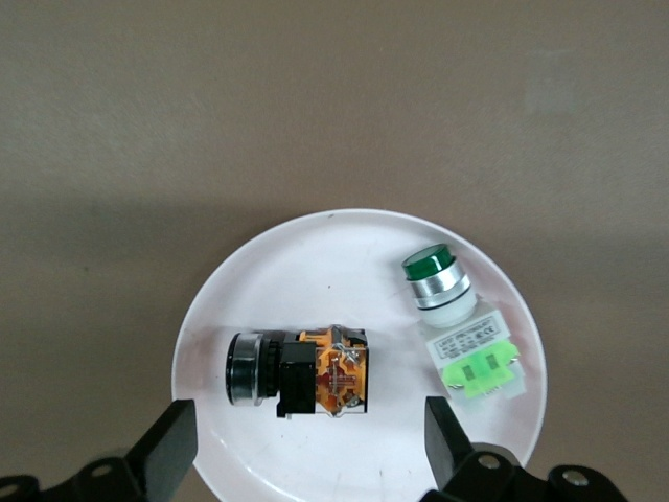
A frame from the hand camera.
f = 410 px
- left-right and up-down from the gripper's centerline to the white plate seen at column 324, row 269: 3 millimetres to the right; 51 millimetres up
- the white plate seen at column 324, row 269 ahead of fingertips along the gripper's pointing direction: 49 millimetres
